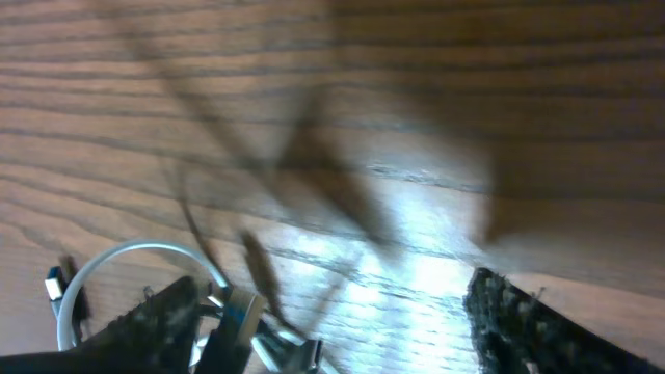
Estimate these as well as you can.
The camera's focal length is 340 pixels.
How long would a straight line from the surface at (437, 148) to the surface at (553, 34) be? I need it in inches. Leave out the unit.
1.6

Estimate, in the real 3D scene, the distance from the surface at (124, 204) to the surface at (189, 234). I need it in inches. Leave out the unit.
1.3

At what distance from the camera does the surface at (637, 145) appear? I need it in inches. Leave out the unit.
3.4

Work out whether the surface at (124, 204) or the surface at (155, 300) is the more distant one.
surface at (124, 204)

